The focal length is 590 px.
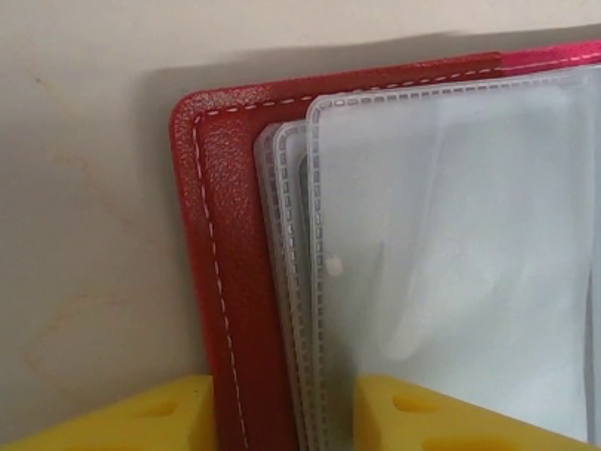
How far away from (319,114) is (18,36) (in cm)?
4.4

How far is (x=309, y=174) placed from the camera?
0.290ft

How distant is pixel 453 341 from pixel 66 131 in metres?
0.072

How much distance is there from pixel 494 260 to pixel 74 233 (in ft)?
0.231

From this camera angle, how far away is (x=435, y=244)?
0.099 m

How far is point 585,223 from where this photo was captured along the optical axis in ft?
0.371

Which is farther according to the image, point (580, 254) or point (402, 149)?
point (580, 254)

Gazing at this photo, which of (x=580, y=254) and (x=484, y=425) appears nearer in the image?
(x=484, y=425)

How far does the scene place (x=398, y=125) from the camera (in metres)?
0.093

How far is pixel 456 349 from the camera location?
10.4 cm

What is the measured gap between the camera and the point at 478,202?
10.1 centimetres

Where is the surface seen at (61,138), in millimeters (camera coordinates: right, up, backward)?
(-35, 13, -82)

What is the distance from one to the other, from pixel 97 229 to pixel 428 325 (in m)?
0.056

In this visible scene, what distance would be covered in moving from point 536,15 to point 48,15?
0.293ft

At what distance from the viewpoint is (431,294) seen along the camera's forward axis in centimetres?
10.0

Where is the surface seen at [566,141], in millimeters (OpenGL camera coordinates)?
(49, 15, -108)

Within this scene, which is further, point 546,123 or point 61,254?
point 546,123

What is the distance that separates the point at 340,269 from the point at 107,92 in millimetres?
44

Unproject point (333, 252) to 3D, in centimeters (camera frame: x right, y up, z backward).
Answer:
(0.5, -0.4, -9.2)

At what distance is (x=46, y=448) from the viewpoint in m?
0.069

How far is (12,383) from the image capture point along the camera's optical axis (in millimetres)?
85
